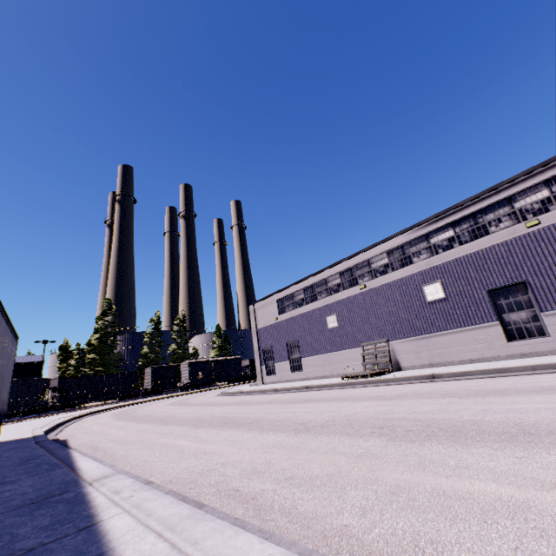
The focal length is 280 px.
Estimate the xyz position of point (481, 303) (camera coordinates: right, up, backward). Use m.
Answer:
(9.88, -1.24, -13.48)

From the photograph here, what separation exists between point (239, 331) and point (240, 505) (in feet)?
244

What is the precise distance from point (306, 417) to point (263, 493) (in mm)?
4509

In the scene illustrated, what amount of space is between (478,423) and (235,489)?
3841mm

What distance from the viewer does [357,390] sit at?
39.0 feet

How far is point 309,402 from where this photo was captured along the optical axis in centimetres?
1017

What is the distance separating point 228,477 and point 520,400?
19.1 ft

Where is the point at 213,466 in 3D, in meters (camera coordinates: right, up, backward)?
(-0.98, -2.85, -4.20)

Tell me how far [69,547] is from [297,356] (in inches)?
860

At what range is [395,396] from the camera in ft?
28.0

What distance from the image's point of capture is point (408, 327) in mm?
16078

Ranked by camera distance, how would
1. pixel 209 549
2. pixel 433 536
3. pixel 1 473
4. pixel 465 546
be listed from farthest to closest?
pixel 1 473
pixel 433 536
pixel 465 546
pixel 209 549

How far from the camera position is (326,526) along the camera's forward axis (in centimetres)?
220

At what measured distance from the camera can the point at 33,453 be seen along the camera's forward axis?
6164 millimetres

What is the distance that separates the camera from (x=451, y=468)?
2.91m

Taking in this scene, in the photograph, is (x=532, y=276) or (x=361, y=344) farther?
(x=361, y=344)

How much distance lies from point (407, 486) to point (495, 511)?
74 centimetres

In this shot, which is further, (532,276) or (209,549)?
(532,276)

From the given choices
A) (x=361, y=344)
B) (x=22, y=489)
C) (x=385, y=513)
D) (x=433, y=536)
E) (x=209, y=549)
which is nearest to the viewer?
(x=209, y=549)

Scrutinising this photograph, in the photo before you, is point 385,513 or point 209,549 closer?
point 209,549

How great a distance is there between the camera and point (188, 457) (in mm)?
4977

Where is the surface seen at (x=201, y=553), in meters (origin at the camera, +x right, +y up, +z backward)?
(-0.43, -1.58, -1.59)

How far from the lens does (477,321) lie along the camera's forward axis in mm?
13555
